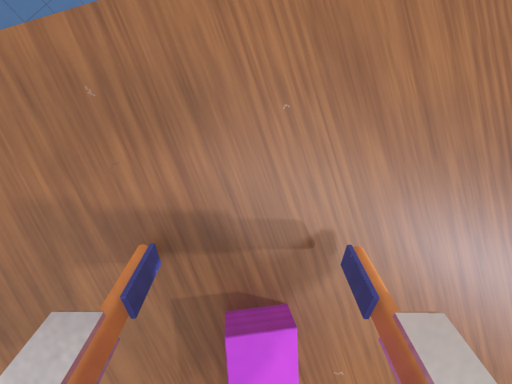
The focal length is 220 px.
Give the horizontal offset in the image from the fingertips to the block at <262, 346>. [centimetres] It's 0.4 centimeters right.
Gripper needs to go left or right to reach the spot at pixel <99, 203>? It's left for the spot at pixel <99, 203>.
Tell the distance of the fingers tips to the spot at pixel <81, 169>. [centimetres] About 8.0 centimeters.
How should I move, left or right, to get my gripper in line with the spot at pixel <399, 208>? It's right for the spot at pixel <399, 208>.
